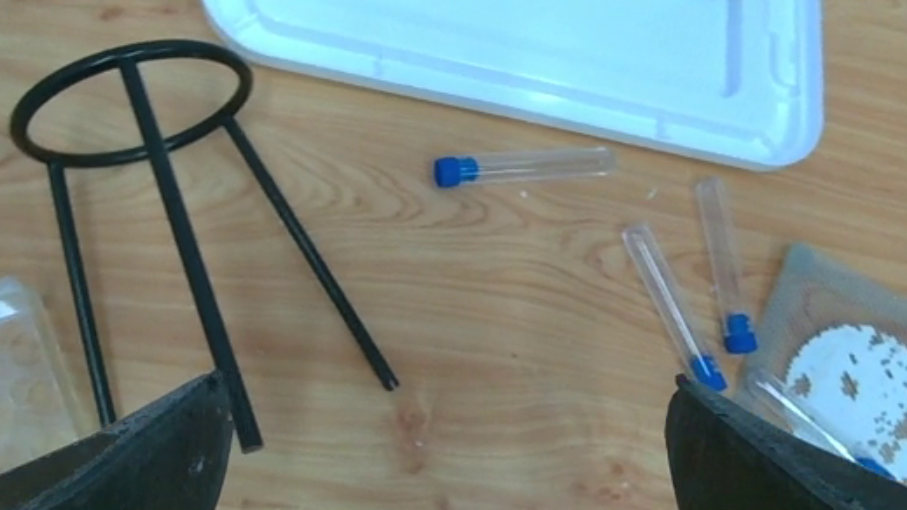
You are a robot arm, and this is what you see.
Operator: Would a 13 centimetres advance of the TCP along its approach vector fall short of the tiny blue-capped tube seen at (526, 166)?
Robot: yes
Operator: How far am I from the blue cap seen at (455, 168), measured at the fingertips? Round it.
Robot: 19 centimetres
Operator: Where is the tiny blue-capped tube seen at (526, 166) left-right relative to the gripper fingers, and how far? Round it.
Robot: right 3 centimetres
